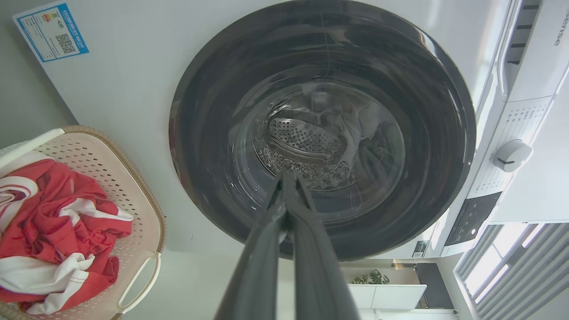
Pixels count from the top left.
Query: Does the laundry basket at pixel column 133, row 195 lie beyond 200 millimetres of the camera? (yes/no)
Result: yes
Query: Could you estimate how far the spot at column 116, row 36 is from the camera (millimetres)?
Result: approximately 296 millimetres
Query: Is the spot at column 330, row 27 more in the foreground than the spot at column 81, row 273? (yes/no)
Result: yes
Query: What's the distance to the spot at column 162, row 49 from the camera position (millimetres)?
Result: approximately 299 millimetres
Query: Compute the depth of the spot at column 155, row 55 in camera coordinates. Use millimetres.
Result: approximately 304 millimetres
Query: The laundry basket at pixel column 133, row 195 from the spot at column 116, row 36, distance (millimetres)?
Result: approximately 267 millimetres
